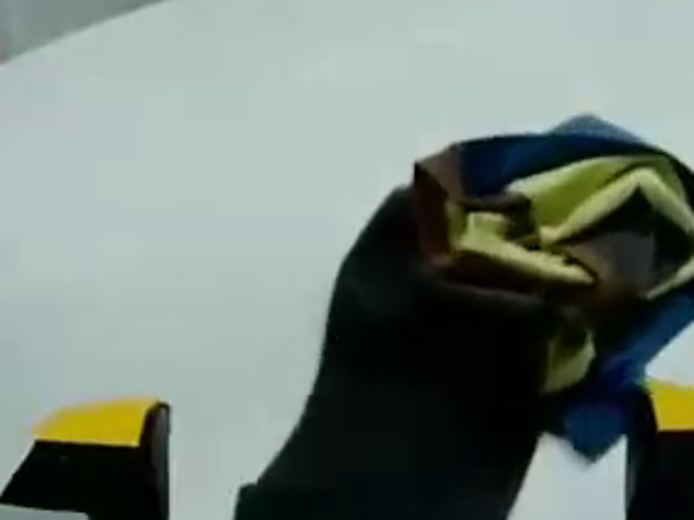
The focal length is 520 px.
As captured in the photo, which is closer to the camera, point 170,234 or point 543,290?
point 543,290

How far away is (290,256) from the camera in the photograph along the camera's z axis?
1.038 feet

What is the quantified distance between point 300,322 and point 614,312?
159 mm

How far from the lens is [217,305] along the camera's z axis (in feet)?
0.97

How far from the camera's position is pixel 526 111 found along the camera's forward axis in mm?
396

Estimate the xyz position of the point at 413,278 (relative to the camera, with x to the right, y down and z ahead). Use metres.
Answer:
(0.030, 0.009, 0.238)

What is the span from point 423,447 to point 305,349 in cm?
8.2

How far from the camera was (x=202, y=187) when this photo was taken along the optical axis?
15.17 inches

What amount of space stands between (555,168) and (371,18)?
1.550 ft

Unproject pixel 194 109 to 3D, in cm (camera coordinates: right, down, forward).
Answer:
(-15.5, -14.6, 49.2)

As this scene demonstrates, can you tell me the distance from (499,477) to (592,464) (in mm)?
40

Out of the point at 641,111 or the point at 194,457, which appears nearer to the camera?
the point at 194,457

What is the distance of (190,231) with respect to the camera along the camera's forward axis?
0.35 m

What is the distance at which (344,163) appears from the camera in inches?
15.03

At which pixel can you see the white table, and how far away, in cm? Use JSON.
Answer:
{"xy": [204, 136], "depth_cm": 44.5}

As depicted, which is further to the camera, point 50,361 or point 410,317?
point 50,361

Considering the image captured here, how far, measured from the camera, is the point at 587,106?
0.39m

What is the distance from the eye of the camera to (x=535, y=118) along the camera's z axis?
387 millimetres
